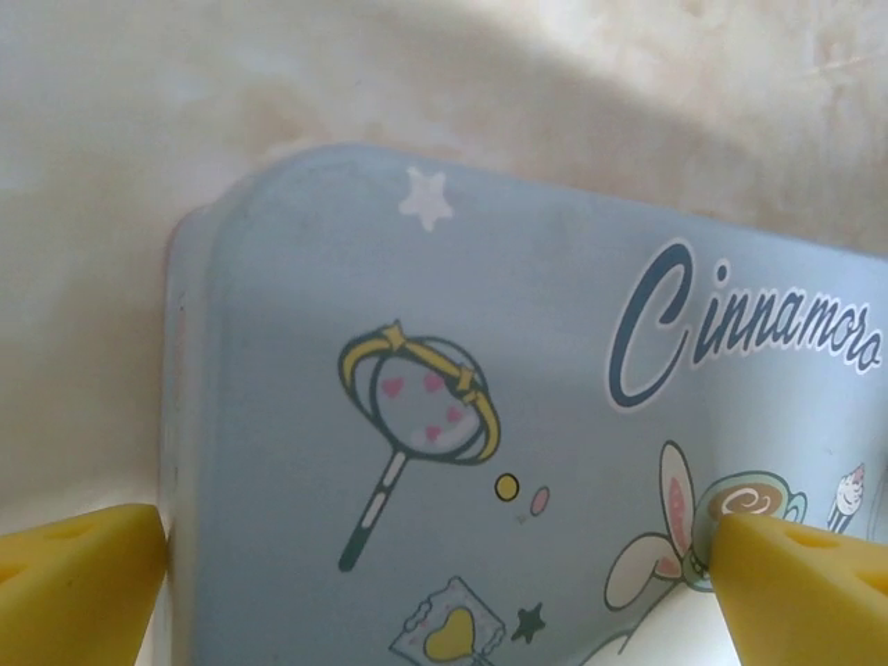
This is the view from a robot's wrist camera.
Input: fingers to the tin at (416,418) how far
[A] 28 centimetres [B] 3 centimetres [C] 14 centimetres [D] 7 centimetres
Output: [B]
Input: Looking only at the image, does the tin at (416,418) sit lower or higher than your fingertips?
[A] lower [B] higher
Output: [B]
